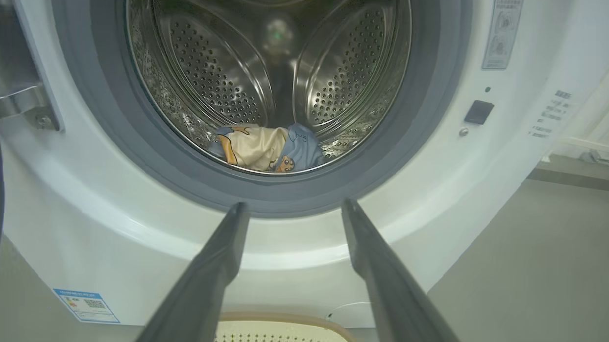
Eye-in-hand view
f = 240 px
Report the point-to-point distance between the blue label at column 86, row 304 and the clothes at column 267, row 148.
37.5 centimetres.
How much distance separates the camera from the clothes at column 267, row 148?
36.0 centimetres.
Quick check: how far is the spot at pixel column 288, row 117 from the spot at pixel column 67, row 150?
42.6 centimetres.
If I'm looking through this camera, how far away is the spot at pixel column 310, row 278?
34.3 centimetres.
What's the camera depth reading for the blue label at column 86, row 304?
34.5 centimetres.
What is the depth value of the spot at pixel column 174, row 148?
27.2 centimetres.
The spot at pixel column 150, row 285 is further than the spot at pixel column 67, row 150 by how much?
10.0 centimetres.
